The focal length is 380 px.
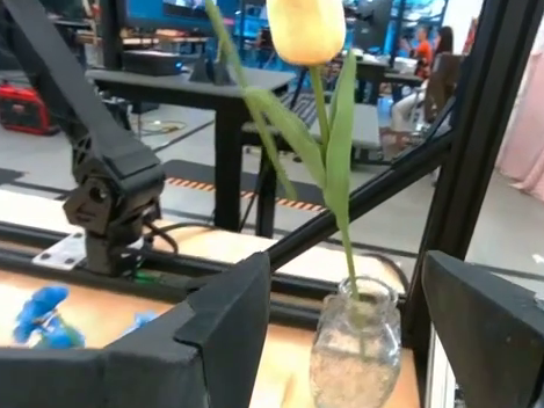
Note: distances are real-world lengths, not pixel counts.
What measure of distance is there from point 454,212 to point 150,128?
4.037m

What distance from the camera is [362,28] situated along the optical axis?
311.6 cm

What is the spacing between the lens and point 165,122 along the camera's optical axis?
13.932 feet

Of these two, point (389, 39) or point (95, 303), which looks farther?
point (389, 39)

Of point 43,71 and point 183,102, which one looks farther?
point 183,102

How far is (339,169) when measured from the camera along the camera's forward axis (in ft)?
0.701

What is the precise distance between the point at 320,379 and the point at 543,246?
2.794 m

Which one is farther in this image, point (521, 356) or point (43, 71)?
point (43, 71)

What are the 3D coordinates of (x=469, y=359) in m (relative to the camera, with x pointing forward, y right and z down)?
(0.077, 0.043, 0.034)

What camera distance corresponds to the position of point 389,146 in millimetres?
3461

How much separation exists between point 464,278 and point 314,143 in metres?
0.143

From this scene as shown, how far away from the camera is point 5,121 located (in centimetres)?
366.4

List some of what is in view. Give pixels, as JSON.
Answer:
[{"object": "clear vase", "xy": [356, 337]}]

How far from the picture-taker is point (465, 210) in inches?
12.63

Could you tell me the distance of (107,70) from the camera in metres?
1.059

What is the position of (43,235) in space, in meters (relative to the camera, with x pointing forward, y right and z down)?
(0.512, -0.292, 0.041)

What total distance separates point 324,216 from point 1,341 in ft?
1.079

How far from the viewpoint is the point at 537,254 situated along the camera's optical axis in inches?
89.99
